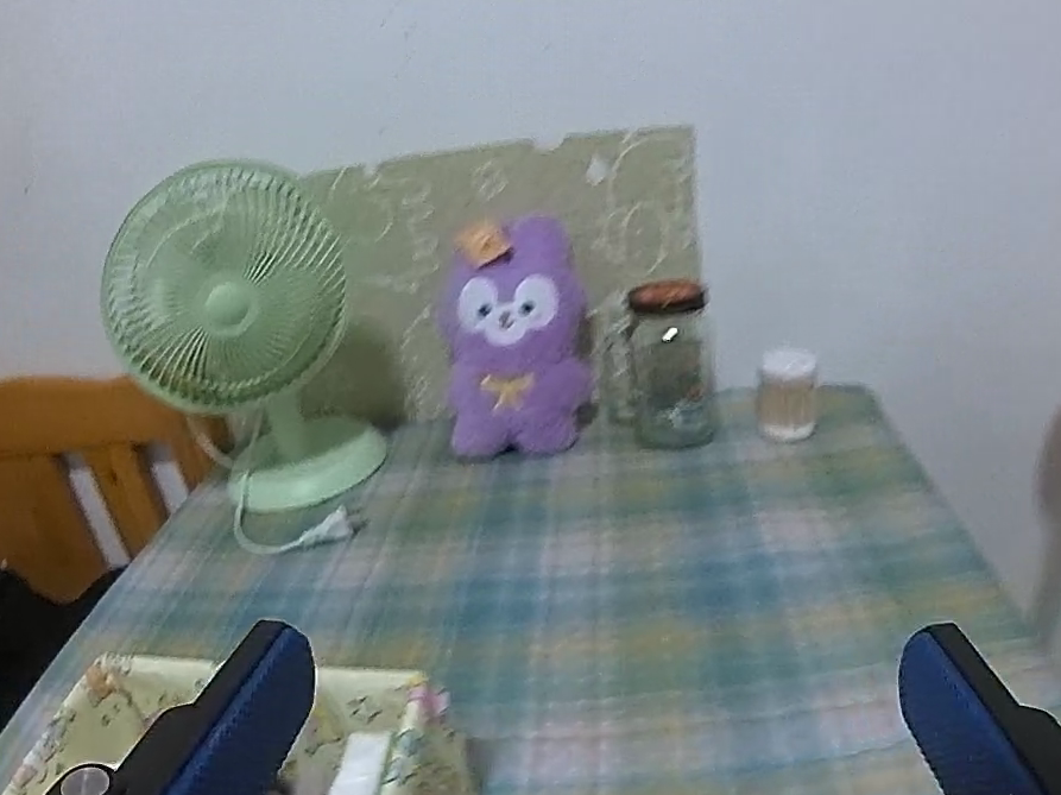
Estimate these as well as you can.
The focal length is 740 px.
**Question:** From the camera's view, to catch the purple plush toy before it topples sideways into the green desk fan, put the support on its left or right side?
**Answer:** Left

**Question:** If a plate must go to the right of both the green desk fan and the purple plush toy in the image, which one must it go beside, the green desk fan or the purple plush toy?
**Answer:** The purple plush toy

